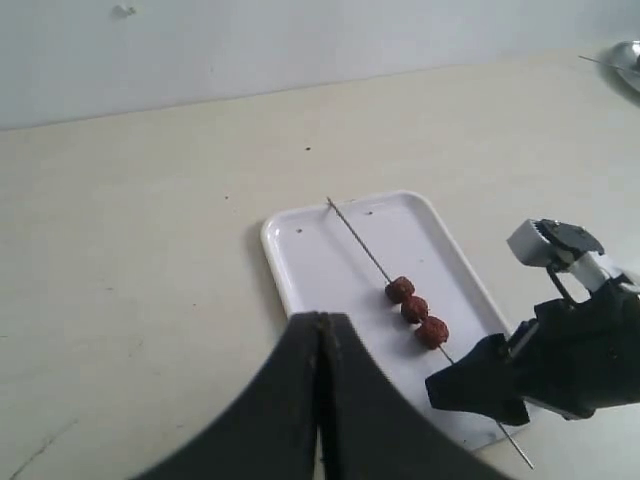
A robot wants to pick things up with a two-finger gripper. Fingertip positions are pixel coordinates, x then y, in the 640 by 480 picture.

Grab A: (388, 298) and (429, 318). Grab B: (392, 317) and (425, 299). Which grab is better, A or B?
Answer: B

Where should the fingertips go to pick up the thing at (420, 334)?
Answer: [[387, 312], [423, 295]]

